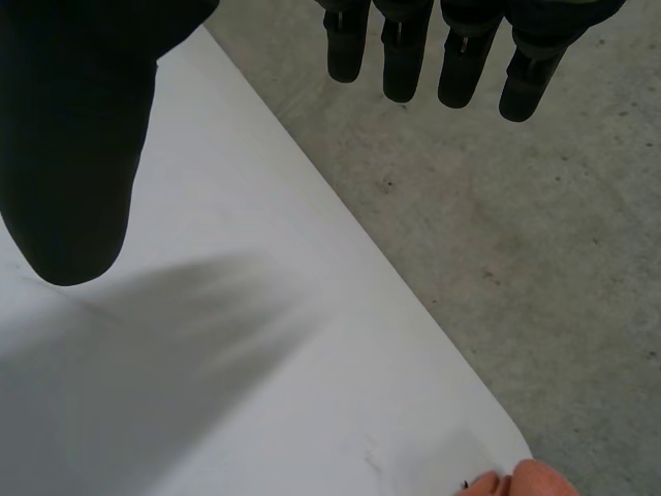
### is the camera less than 10 inches away from the surface at (x=472, y=446)
Answer yes or no.
No

### What distance is the surface at (x=85, y=372) from the camera at? Answer in a sentence.
The surface at (x=85, y=372) lies at roughly 6.7 inches from the camera.

### How far is the surface at (x=472, y=446) located from the surface at (x=85, y=372)? Answer in a sentence.
The surface at (x=85, y=372) lies at a distance from the surface at (x=472, y=446) of about 15.6 inches.

### Camera-to-surface at (x=556, y=209) range? Answer in a sentence.
The camera's distance to the surface at (x=556, y=209) comes out to 22.3 inches.

